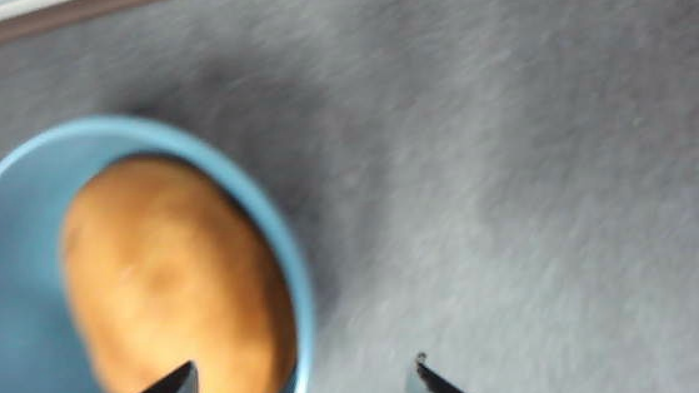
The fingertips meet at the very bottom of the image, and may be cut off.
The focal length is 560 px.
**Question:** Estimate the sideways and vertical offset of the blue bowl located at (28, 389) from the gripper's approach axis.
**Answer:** Left 96 millimeters / down 38 millimeters.

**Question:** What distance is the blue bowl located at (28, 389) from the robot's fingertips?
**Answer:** About 115 millimeters.

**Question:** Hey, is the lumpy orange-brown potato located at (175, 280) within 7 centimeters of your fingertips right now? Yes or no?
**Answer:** Yes.

